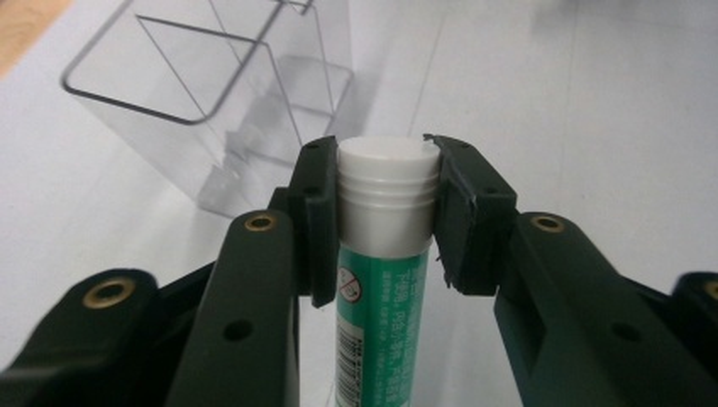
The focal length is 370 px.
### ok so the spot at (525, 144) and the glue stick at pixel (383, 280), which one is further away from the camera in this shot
The spot at (525, 144)

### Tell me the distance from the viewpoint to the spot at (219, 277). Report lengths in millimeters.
61 millimeters

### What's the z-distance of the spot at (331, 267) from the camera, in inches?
3.2 inches

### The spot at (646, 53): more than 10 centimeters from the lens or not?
Yes

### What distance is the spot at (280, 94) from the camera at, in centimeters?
16.2 centimeters

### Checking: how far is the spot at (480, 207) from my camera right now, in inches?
3.0 inches

